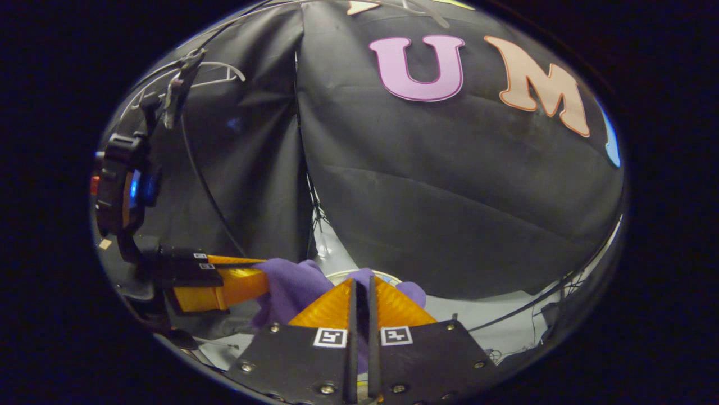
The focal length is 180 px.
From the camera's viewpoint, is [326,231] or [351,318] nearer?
[351,318]

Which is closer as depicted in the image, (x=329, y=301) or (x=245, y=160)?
(x=329, y=301)

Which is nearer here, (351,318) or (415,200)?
(351,318)

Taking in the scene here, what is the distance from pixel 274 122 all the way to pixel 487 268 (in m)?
1.113

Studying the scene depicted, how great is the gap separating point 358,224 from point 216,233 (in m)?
0.643

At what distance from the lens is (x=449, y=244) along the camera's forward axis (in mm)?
639

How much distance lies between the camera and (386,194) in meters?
0.660

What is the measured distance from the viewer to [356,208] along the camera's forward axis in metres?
0.778

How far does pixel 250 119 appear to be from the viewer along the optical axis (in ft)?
1.542

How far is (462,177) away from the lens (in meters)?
0.477

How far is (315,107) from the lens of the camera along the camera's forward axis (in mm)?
575

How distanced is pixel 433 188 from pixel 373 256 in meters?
0.549

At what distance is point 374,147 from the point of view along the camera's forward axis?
1.890 ft

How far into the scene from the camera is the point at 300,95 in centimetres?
56.0

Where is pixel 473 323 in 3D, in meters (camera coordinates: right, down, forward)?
(0.690, 0.812, 0.712)

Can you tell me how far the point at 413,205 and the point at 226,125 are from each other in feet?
2.409

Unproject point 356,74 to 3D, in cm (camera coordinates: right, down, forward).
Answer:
(-1.4, -49.6, 43.8)
